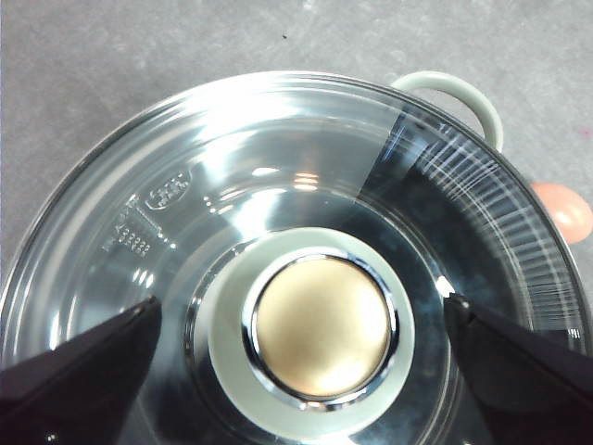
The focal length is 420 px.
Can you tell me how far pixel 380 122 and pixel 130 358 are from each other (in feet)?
0.509

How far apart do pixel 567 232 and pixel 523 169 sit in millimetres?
66

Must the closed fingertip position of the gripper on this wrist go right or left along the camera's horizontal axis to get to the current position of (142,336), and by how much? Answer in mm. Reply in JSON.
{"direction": "left", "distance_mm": 44}

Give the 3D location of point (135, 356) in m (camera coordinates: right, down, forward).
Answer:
(-0.045, 0.036, 0.113)

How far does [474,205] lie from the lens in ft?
0.694

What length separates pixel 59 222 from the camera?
0.176 m

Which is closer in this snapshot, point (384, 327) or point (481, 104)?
point (384, 327)

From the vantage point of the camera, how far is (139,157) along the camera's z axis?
0.616ft

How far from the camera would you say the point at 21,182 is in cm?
32.5

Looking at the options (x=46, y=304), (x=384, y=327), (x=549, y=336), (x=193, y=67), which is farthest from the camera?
(x=193, y=67)

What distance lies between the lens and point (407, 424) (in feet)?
0.814

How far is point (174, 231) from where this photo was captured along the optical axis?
0.231m

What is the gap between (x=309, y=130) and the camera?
8.46 inches

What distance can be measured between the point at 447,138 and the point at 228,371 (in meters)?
0.147

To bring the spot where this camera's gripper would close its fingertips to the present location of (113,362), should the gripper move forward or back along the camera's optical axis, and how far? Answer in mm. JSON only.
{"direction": "back", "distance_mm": 29}

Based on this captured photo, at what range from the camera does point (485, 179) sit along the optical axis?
0.673 ft

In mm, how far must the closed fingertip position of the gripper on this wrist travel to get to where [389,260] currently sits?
151

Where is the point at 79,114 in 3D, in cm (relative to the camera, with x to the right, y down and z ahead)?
(-18.1, -8.8, 34.2)

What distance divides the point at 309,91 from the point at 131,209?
0.102m

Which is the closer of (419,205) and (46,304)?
(46,304)

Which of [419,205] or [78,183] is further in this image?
[419,205]

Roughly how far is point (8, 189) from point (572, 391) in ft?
1.223

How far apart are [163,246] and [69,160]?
15.9cm

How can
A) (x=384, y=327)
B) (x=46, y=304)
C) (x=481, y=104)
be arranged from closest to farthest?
(x=384, y=327), (x=46, y=304), (x=481, y=104)

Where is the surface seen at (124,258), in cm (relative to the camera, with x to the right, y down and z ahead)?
(-8.8, 1.7, 20.8)

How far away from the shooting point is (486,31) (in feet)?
1.283

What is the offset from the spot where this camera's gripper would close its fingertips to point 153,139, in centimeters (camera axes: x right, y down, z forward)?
(-6.7, -6.4, 5.7)
